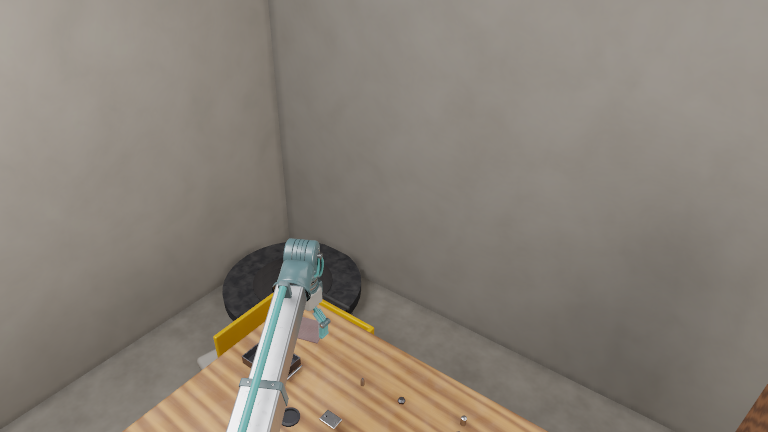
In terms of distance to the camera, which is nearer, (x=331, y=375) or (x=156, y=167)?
(x=331, y=375)

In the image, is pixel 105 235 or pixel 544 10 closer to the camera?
pixel 544 10

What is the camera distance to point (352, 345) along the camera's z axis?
5.129 feet

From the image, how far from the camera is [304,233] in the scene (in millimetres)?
3201

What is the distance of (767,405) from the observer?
46.89 inches

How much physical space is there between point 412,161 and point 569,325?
104.7 cm

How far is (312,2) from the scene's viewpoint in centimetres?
237.2

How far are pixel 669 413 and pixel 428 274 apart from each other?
4.095 feet

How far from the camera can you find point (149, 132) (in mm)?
2243

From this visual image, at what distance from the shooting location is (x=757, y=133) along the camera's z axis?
5.173ft

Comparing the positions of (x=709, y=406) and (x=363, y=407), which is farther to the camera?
(x=709, y=406)

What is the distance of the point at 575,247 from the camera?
212.1 centimetres

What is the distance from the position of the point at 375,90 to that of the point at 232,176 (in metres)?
0.932

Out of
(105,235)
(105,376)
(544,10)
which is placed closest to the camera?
(544,10)

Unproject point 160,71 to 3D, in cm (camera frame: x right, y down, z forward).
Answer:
(-96.5, -62.4, 218.8)

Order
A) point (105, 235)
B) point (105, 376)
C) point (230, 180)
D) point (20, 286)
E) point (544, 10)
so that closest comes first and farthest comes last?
point (544, 10)
point (20, 286)
point (105, 235)
point (105, 376)
point (230, 180)

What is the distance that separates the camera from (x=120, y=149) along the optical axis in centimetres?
215.9

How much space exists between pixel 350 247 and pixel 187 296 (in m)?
0.937

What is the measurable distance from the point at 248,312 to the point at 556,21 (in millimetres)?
1721

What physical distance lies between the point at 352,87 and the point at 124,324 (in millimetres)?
1606

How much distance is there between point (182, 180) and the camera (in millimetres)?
2474

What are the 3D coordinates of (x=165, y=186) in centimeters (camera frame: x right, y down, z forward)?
(-103.7, -14.0, 240.6)

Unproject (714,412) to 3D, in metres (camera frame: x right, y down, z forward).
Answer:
(1.353, 0.804, 2.075)
